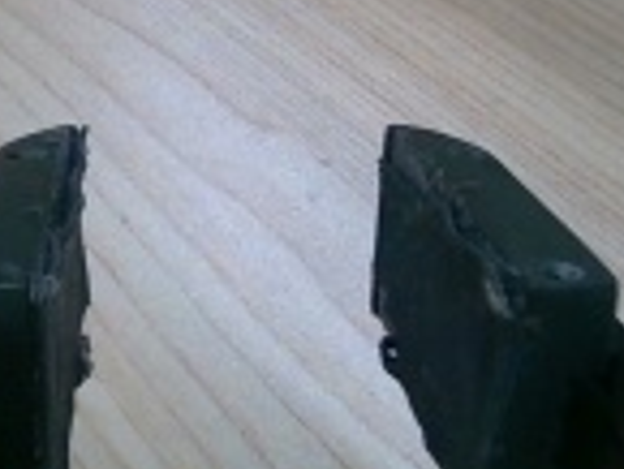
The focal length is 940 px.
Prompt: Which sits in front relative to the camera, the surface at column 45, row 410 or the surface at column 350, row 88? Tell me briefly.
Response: It looks like the surface at column 45, row 410 is nearer.

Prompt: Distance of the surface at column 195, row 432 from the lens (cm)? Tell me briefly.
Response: Close to 16.7 cm.

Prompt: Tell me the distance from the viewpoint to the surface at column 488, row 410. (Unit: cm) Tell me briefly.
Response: It's roughly 8.1 cm from the lens.

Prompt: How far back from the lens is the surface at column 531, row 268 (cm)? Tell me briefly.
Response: The surface at column 531, row 268 sits about 7.8 cm away.

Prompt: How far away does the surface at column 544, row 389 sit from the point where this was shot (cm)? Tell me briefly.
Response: Somewhere near 7.9 cm.

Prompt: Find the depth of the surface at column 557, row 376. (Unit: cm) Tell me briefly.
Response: The surface at column 557, row 376 sits about 7.9 cm away.

